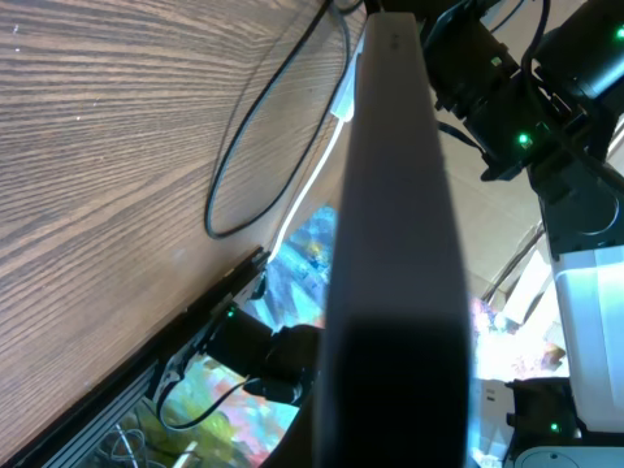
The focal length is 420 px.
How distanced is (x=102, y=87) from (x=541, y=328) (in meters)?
1.053

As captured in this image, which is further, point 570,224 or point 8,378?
point 570,224

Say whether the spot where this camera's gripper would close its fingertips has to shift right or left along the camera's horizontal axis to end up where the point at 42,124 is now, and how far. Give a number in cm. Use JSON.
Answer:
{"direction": "left", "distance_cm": 11.0}

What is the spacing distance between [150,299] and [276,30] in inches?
9.18

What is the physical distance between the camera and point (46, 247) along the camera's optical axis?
0.212 meters

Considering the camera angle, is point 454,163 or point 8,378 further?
point 454,163

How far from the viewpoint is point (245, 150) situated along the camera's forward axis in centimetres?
36.2

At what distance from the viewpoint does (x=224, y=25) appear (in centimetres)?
23.6

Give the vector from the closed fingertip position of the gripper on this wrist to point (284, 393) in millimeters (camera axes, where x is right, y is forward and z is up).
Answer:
(-37, 350, -132)

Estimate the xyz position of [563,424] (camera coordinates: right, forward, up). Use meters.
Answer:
(0.237, 0.373, -0.180)

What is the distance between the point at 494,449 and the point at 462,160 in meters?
0.633

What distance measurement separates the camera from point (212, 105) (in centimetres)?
27.4

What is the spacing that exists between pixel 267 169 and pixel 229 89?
6.68 inches

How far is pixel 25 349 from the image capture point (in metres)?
0.244

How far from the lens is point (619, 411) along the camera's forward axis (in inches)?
2.99

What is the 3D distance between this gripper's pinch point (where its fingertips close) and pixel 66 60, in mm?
154

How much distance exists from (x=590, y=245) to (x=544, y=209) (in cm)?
4.0

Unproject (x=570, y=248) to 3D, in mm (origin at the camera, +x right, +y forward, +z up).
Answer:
(187, 288, -11)

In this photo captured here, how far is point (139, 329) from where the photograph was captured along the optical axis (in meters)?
0.377

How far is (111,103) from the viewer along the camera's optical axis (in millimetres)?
195

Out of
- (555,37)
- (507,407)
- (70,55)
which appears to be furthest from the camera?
(507,407)

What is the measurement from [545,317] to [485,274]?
178 millimetres

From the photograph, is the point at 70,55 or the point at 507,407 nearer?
the point at 70,55

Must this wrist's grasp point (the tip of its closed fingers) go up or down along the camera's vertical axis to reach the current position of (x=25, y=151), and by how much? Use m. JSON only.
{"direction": "up", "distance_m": 0.065}

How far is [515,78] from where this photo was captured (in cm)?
28.5

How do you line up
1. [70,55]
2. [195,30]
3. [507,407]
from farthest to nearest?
[507,407], [195,30], [70,55]

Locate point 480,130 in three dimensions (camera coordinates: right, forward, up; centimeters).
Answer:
(12.5, 30.3, 7.7)
